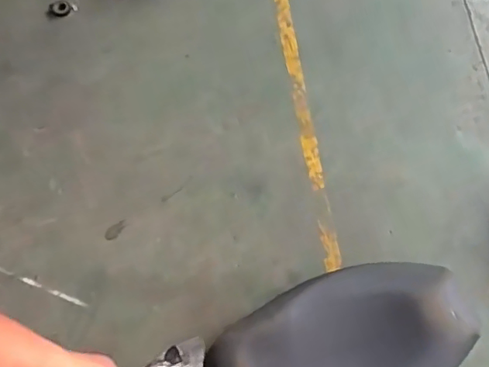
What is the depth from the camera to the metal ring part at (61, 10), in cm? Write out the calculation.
Opposite edges: (47, 12), (74, 6)
Real span across the line of sight ≈ 8.7 cm
Span in the image = √((74 − 47)² + (12 − 6)²) = 28 px
Focal length ≈ 530 px
Distance from the camera = focal length × real span / span in the image = 530 × 8.7 / 28 = 164.7 cm
